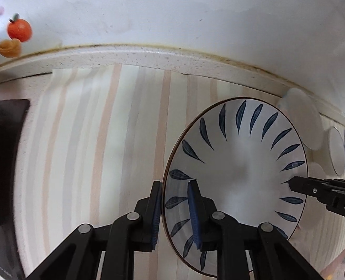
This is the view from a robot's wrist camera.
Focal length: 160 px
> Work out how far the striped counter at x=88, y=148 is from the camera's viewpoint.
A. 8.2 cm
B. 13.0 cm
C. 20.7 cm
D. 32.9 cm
C
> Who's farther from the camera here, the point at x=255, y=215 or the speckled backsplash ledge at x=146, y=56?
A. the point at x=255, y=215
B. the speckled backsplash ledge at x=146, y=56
B
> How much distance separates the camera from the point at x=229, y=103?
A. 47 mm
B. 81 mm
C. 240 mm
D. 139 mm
D
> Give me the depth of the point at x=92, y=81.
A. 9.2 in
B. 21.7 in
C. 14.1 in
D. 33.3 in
A
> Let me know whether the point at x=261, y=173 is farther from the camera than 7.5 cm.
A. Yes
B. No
A
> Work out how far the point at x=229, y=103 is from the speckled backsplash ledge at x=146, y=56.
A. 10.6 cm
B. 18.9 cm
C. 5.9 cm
B
